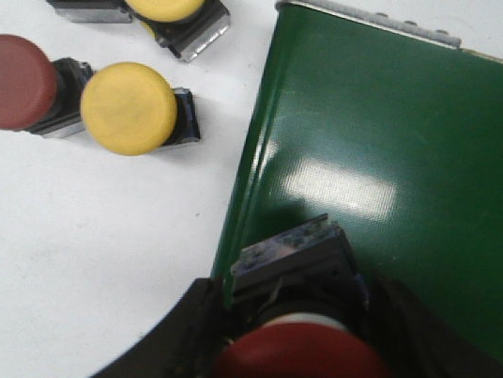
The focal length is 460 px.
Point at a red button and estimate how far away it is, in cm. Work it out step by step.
Pixel: (24, 72)
Opposite edges: (25, 39), (25, 127)
Size in the image = 127 − 39 = 88 px
Real size ≈ 3.5 cm
Distance from the camera = focal length × real size / size in the image = 460 × 3.5 / 88 = 18.3 cm
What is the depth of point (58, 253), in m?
0.265
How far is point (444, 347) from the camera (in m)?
0.086
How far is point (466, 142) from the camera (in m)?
0.203
